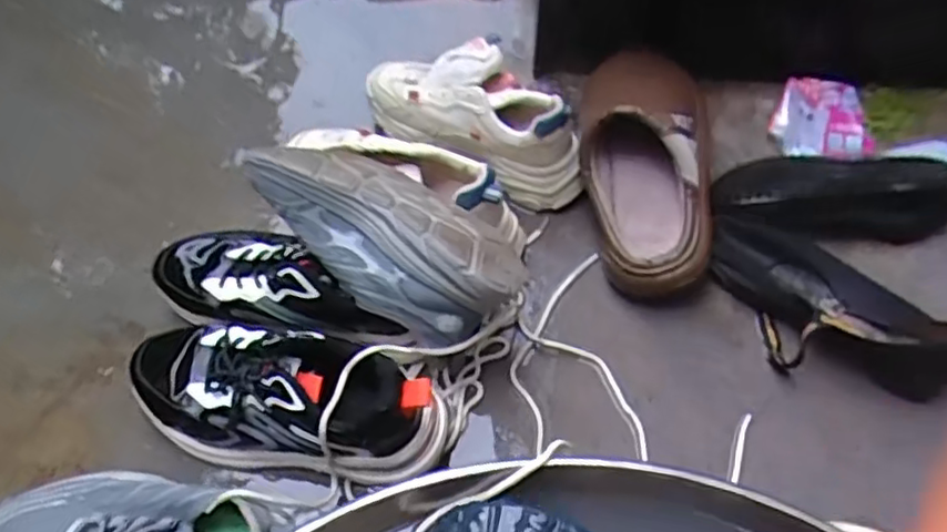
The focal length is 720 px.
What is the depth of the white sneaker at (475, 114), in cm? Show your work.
Opposite edges: (367, 77), (582, 190)
Actual size parallel to the image plane ≈ 25.3 cm
Size in the image = √((582 − 367)² + (190 − 77)²) = 243 px
Depth = focal length × actual size ÷ size in the image = 720 × 25.3 ÷ 243 = 75.0 cm
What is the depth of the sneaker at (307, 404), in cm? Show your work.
Opposite edges: (130, 382), (445, 418)
Actual size parallel to the image plane ≈ 26.1 cm
Size in the image = √((445 − 130)² + (418 − 382)²) = 317 px
Depth = focal length × actual size ÷ size in the image = 720 × 26.1 ÷ 317 = 59.3 cm
